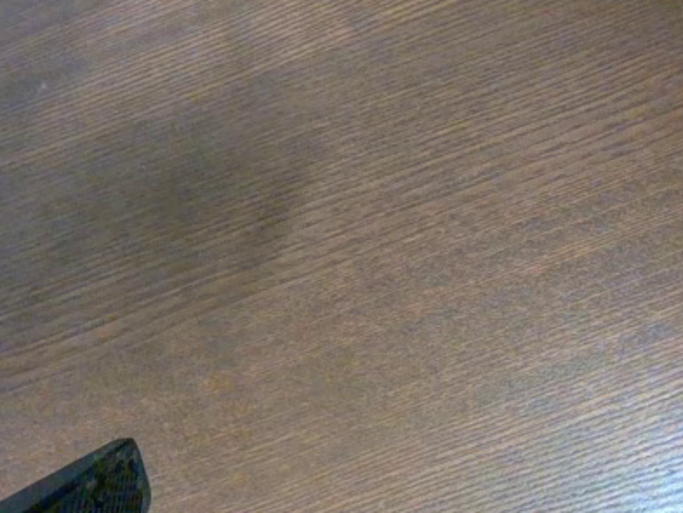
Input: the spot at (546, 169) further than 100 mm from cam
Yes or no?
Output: yes
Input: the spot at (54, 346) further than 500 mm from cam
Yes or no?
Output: no
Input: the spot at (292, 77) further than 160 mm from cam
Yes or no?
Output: yes
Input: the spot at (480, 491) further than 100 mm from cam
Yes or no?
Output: yes
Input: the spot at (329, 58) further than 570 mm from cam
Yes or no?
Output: no
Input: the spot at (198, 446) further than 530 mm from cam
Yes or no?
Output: no
